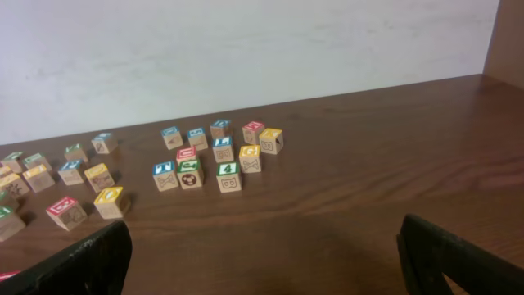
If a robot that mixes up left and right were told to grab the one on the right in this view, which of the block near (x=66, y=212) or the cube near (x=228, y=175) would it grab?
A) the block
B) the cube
A
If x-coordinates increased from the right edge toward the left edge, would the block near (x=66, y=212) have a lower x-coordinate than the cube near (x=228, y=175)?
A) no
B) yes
A
